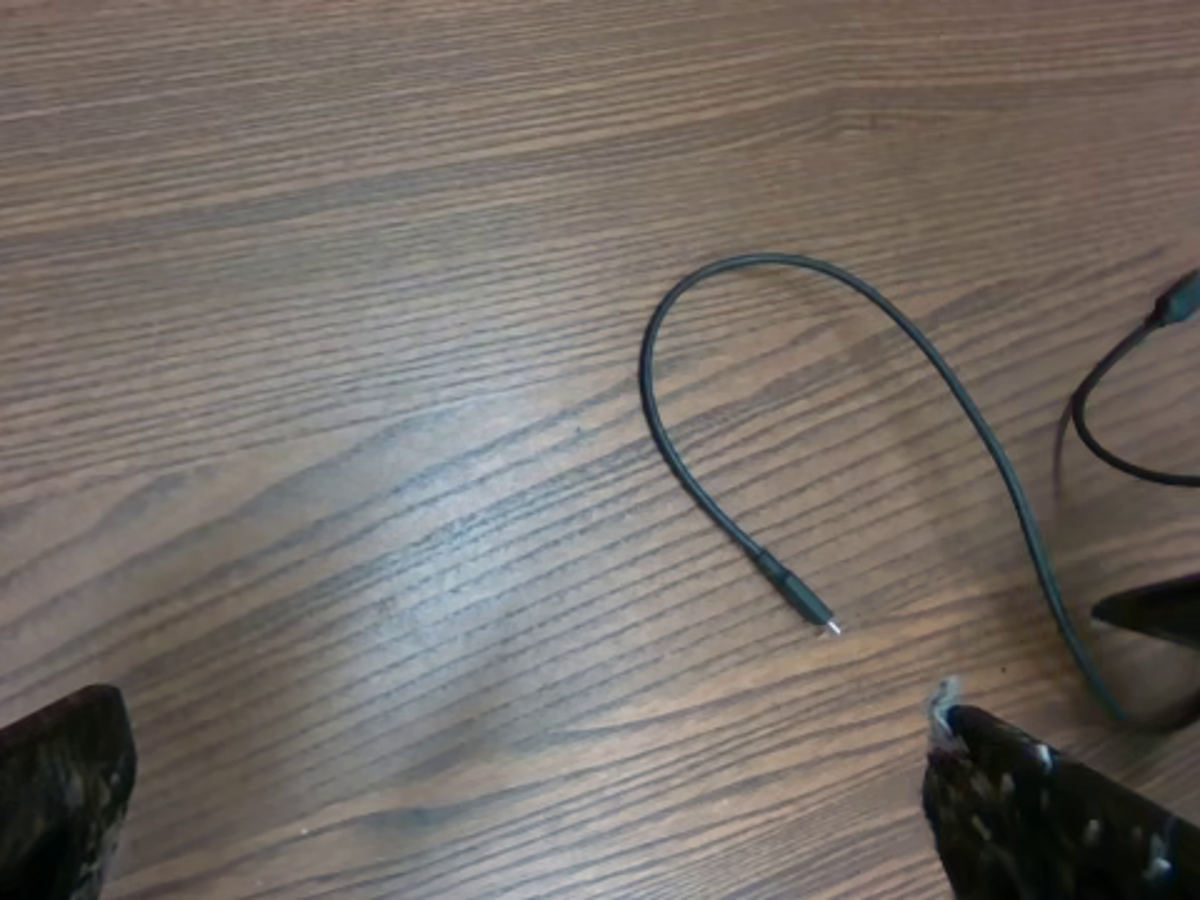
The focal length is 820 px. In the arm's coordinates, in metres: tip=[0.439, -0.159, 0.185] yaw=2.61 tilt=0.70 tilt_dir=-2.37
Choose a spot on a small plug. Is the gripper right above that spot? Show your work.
Small plug: at (1193, 291)
Spot straight below the gripper: (413, 664)
Error right in the image ≈ 0.358 m
Error up in the image ≈ 0.173 m
Image right, in the arm's axes = (cos(yaw), sin(yaw)) = (cos(2.61), sin(2.61)) = (-0.862, 0.507)
Image up, in the arm's axes = (-sin(yaw), cos(yaw)) = (-0.507, -0.862)
Move = error right × image right + error up × image up = 0.358 × (-0.862, 0.507) + 0.173 × (-0.507, -0.862) = (-0.396, 0.032) m
Target = tip + move = (0.439, -0.159) + (-0.396, 0.032) = (0.043, -0.127) m
Length of the move = √((-0.396)² + 0.032²) = 0.397 m
Lined up (within 0.02 m)? 0.397 ≥ 0.02, so no
